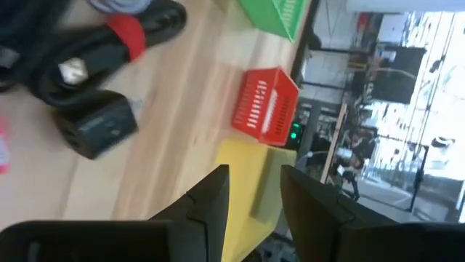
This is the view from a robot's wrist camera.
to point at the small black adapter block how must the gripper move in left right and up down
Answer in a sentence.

Move 3.7 inches to the left and 0.3 inches up to align with the small black adapter block.

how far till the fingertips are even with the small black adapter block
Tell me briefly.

Approx. 1.6 inches.

